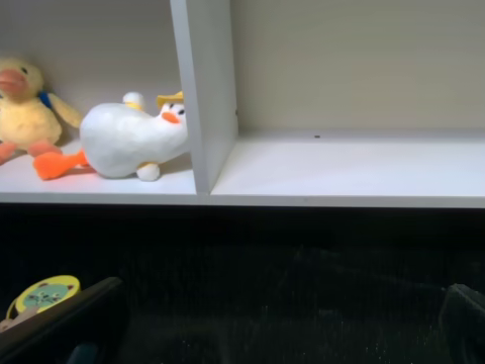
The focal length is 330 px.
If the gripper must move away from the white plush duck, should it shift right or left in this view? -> right
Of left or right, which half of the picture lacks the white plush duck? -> right
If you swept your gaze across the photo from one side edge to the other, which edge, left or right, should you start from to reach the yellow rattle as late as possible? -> right
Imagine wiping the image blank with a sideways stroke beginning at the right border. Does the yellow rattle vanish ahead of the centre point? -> no
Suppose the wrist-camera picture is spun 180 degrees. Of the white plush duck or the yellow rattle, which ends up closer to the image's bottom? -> the white plush duck
